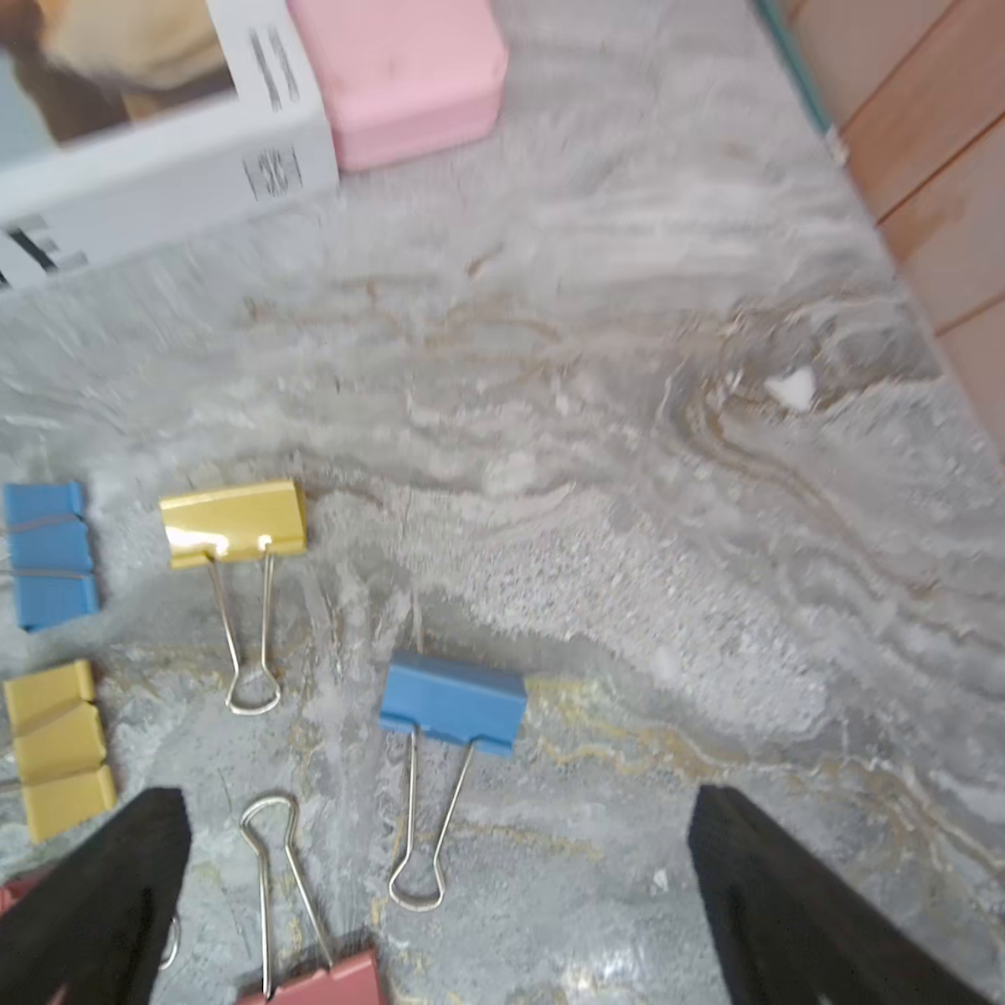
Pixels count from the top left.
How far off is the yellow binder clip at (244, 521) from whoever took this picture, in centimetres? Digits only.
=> 21.6
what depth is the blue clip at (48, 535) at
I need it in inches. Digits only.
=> 8.5
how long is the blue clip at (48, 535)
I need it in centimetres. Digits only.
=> 5.1
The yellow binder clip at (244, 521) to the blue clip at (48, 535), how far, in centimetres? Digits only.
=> 7.5
